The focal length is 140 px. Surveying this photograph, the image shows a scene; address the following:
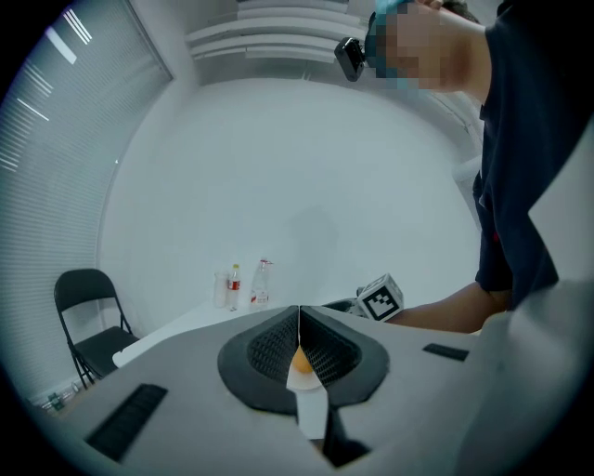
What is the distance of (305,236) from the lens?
78.7cm

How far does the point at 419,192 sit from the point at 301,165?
94.1 cm

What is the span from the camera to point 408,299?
78.8 cm

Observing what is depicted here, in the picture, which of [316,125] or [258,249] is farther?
[316,125]

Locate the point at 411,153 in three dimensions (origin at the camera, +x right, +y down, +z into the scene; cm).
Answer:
(99.5, -73.0, 90.7)

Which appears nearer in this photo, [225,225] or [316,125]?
[225,225]

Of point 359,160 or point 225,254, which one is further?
point 359,160

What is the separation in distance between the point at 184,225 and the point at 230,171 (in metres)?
0.46

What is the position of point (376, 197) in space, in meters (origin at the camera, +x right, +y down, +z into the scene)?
(0.525, -0.267, 0.839)

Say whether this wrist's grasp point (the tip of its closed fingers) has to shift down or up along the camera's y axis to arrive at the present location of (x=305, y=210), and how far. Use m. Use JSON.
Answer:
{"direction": "up", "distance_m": 0.211}

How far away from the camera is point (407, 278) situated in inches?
31.54

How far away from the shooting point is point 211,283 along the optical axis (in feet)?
2.40

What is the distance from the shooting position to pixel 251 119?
2.815ft

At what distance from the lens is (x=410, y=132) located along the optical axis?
939 millimetres

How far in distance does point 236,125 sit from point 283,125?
0.36 m

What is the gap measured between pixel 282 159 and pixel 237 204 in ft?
1.34

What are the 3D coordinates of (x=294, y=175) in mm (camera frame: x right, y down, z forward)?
(-15, -386, 822)

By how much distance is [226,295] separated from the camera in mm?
677

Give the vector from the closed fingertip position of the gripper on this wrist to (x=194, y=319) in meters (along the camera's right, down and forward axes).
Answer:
(-0.467, 0.312, 0.381)

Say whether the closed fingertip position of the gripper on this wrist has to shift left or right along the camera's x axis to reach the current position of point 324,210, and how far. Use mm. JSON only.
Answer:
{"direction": "right", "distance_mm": 152}

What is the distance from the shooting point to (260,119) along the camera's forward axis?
86.1 centimetres

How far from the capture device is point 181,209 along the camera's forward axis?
30.21 inches

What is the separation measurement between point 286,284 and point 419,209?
1108 mm

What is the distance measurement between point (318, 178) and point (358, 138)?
516 mm

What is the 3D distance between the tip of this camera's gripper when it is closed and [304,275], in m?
0.68
